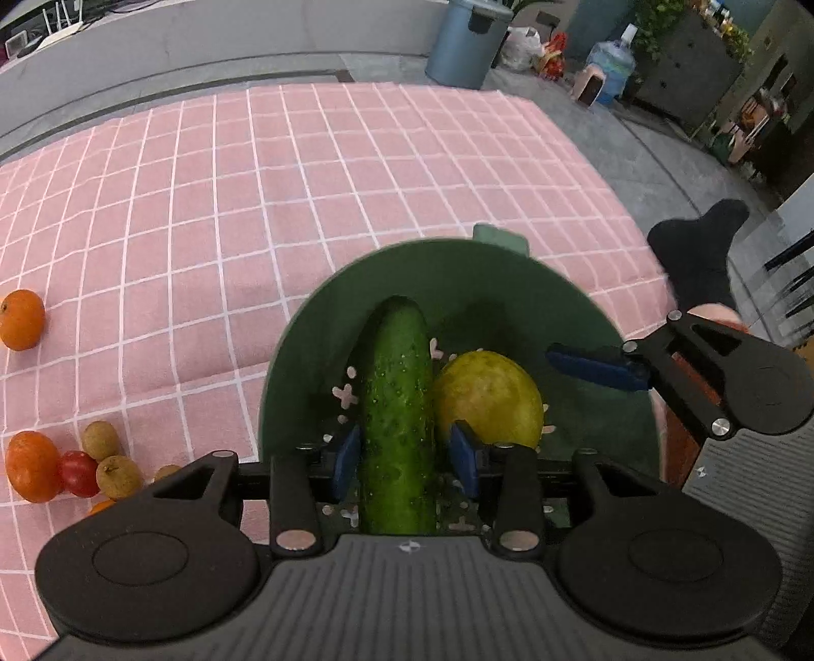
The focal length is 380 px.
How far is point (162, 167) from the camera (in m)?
0.26
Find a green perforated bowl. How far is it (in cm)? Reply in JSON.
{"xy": [509, 275], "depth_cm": 19.9}
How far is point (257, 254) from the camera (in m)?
0.24
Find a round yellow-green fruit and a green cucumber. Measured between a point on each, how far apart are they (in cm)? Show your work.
Round yellow-green fruit: pixel (487, 397), depth ≈ 16.4 cm
Green cucumber: pixel (398, 407), depth ≈ 15.7 cm
Difference in the image plane ≈ 3.9 cm
Depth difference = 16.4 − 15.7 = 0.7 cm
Distance = √(difference in the image plane² + depth difference²) = √(3.9² + 0.7²) = 4.0 cm
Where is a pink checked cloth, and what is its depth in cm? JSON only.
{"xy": [255, 204], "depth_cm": 26.4}
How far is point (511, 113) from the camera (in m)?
0.43
